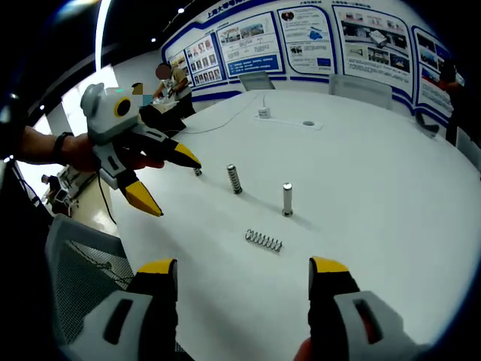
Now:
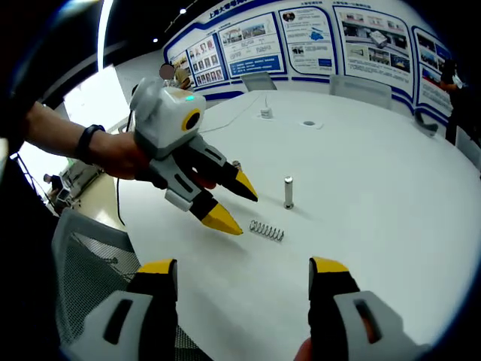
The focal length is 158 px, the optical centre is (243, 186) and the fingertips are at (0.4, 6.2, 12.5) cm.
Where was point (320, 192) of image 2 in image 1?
[321, 198]
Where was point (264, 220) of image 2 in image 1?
[261, 229]
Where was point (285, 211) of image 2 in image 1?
[283, 219]
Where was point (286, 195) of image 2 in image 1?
[285, 202]
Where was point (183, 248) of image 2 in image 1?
[178, 255]
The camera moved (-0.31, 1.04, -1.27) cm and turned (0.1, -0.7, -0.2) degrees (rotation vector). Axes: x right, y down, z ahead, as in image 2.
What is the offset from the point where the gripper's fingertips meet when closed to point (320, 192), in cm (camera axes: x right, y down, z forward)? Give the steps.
Same point in image 1: (321, 198)
Lens distortion: small
Corrected for the turn = (321, 198) rotated by (-0.1, 0.7, 0.2) degrees = (323, 199)
Shift in y = 199 − 192 = 7 px, too small to triangulate
Depth by eye ≈ 25.6 cm
Right of the camera ≈ 13.6 cm
Down from the camera ≈ 1.0 cm
Offset = (right, down, depth) − fingertips = (13.6, 1.0, 25.6) − (0.4, 6.2, 12.5) = (13.2, -5.2, 13.1) cm
Would closing now pinch that exact spot? no
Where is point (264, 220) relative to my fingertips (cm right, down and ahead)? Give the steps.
Same point in image 1: (261, 229)
Lens distortion: small
Corrected for the turn = (261, 229) rotated by (-0.1, 0.7, 0.2) degrees = (263, 229)
Shift in y = 229 − 220 = 9 px, too small to triangulate
Depth by eye ≈ 24.1 cm
Right of the camera = (x − centre x) × depth / focal length = (264 − 243) × 24.1 / 158 = 3.2 cm
Down from the camera = (y − centre y) × depth / focal length = (220 − 186) × 24.1 / 158 = 5.2 cm
Offset = (right, down, depth) − fingertips = (3.2, 5.2, 24.1) − (0.4, 6.2, 12.5) = (2.8, -1.0, 11.6) cm
Would closing now pinch that exact spot? no
